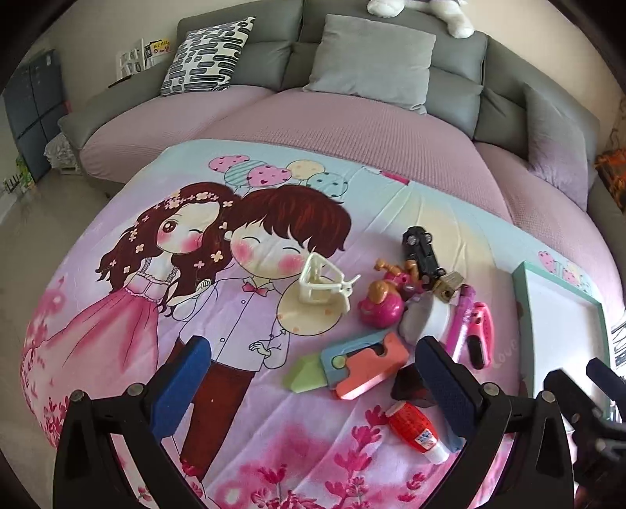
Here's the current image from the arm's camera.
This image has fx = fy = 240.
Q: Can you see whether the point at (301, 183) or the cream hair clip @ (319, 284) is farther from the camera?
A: The point at (301, 183)
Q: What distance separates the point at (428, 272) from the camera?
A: 23.0 cm
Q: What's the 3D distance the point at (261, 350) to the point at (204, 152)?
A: 36.2 cm
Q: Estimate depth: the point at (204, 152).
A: 36.8 cm
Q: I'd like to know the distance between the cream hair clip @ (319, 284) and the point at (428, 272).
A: 12.2 cm
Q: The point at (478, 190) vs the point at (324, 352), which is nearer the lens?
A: The point at (324, 352)
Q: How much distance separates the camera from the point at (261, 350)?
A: 19.7 cm
